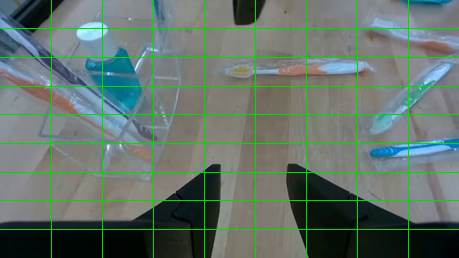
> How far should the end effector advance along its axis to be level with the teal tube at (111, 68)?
Estimated 10.4 cm.
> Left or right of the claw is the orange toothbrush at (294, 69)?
Pretty sure it's right.
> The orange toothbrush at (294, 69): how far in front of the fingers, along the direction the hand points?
About 19.9 cm, forward only.
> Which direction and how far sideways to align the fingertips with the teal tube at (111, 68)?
Something like 11.1 cm to the left.
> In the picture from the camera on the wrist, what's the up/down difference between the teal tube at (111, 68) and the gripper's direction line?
Moving 3.9 cm up aligns it.
